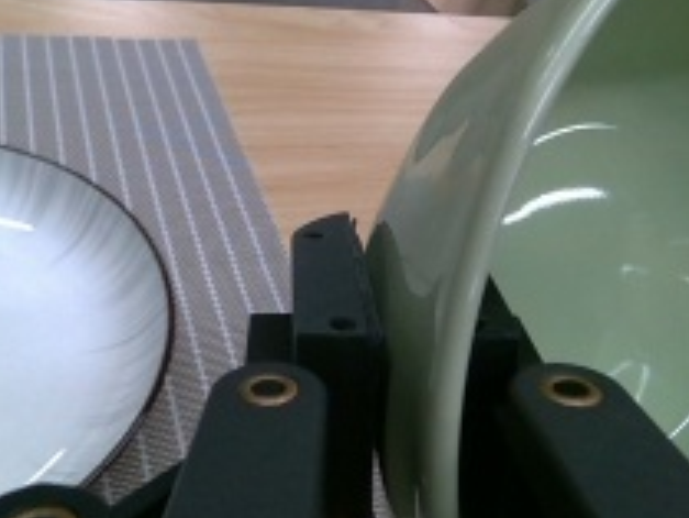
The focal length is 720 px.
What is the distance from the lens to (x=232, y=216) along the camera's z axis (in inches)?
12.82

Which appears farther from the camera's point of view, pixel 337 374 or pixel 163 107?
pixel 163 107

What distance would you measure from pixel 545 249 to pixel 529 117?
0.216 ft

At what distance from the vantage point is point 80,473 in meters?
0.19

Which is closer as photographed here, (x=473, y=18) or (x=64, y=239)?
(x=64, y=239)

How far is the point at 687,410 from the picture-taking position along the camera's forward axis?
5.25 inches

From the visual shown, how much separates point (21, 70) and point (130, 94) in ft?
0.19

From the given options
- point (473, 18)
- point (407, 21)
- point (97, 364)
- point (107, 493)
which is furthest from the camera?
point (473, 18)

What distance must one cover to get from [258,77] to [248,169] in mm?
94

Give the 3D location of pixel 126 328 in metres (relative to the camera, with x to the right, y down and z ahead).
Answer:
(-0.075, 0.024, 0.244)

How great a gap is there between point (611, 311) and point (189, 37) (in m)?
0.37

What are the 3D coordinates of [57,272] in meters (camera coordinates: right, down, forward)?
(-0.108, 0.005, 0.264)

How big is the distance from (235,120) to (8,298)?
0.560 ft

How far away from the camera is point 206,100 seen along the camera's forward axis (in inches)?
15.40

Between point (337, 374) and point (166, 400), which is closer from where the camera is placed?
point (337, 374)

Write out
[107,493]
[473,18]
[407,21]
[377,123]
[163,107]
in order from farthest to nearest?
[473,18] > [407,21] > [377,123] > [163,107] > [107,493]

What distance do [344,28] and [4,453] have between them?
38.0 centimetres

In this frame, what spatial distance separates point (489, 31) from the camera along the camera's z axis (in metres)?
0.56

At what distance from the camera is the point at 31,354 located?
0.24 meters

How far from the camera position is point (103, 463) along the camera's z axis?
0.19m

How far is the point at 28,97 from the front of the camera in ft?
1.16

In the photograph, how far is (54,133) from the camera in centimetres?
33.8

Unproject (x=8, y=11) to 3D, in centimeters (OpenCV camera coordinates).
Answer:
(-20.0, -14.7, 41.0)
